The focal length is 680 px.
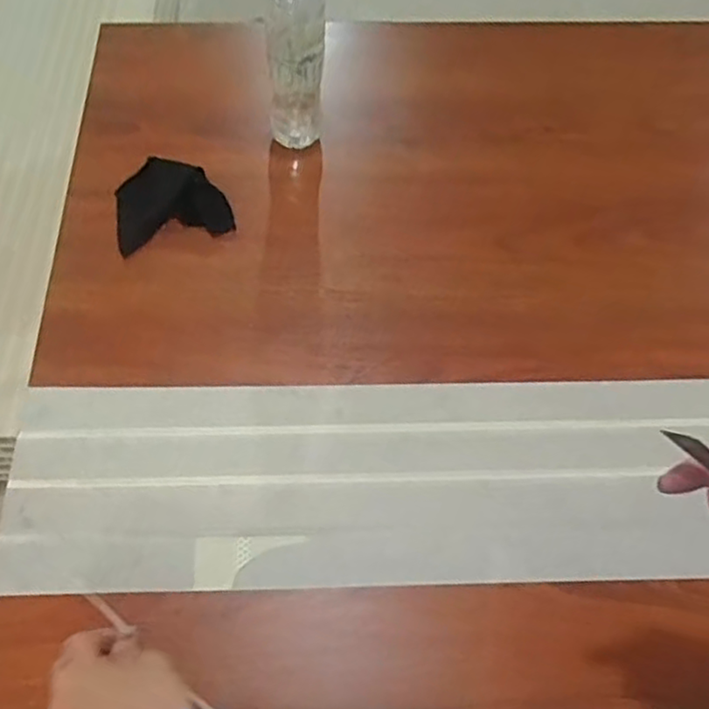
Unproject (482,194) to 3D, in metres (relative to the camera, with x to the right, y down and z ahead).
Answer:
(0.146, -0.183, 0.827)

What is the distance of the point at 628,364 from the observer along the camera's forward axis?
0.694 metres

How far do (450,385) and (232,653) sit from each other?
317 millimetres

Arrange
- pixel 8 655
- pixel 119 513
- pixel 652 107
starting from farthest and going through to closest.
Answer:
pixel 652 107
pixel 119 513
pixel 8 655

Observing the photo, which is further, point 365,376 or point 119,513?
point 365,376

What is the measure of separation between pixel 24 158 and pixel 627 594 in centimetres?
173.5

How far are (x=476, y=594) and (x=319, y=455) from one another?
17.8 cm

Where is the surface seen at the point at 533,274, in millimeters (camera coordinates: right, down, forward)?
(188, -83, 752)

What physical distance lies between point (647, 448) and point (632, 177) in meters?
0.361

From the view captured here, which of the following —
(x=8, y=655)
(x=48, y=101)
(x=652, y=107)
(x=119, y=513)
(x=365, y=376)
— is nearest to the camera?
(x=8, y=655)

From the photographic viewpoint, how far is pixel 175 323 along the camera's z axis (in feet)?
2.225

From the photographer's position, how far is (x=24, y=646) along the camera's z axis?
50.4 centimetres

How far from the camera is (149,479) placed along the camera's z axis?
590mm

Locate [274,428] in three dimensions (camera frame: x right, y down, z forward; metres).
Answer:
(-0.075, 0.069, 0.621)

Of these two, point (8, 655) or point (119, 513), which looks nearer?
point (8, 655)

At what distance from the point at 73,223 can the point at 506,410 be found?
0.501 metres

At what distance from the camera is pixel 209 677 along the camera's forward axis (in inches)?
19.74

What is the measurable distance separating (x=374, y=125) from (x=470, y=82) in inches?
5.75

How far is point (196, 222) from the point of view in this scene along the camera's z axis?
29.50 inches

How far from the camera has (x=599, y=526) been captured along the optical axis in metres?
0.607

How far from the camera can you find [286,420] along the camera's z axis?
626mm

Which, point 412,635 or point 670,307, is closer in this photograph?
point 412,635

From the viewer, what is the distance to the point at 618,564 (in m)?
0.589
